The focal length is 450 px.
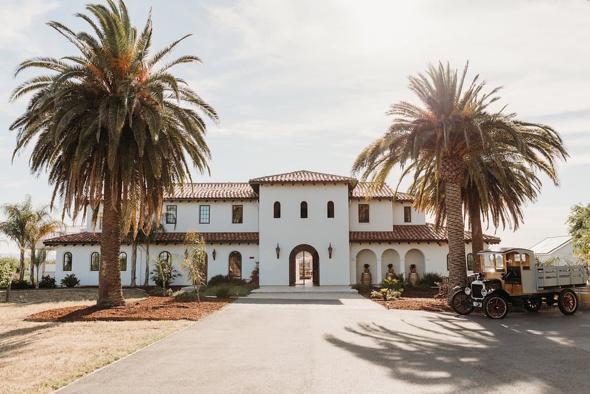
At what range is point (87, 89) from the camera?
15938mm

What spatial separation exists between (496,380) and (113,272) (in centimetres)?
1391

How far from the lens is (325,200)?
29672 millimetres

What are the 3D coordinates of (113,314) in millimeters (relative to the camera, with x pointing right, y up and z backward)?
(-6070, -3934, -15164)

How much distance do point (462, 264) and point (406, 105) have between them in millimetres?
6697

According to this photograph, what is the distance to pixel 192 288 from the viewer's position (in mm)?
27562

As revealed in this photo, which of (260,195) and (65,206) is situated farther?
(260,195)

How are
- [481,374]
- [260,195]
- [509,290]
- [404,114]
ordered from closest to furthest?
[481,374] → [509,290] → [404,114] → [260,195]

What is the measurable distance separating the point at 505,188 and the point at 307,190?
1371cm

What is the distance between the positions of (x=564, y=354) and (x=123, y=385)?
8351 millimetres

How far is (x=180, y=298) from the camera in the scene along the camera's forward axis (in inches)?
845

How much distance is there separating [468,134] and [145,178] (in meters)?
12.1

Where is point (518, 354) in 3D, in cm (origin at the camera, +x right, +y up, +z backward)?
(453, -318, -920)

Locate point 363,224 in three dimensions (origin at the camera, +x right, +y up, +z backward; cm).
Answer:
(475, -189, -3167)

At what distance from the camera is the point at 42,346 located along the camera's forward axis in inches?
402

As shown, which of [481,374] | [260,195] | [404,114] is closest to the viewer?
[481,374]

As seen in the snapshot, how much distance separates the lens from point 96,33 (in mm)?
15688

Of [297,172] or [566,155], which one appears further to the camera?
[297,172]

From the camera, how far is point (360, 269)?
102 ft

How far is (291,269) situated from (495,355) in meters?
20.9

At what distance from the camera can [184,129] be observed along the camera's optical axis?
17875mm

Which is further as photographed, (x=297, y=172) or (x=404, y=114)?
(x=297, y=172)

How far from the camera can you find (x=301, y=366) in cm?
823
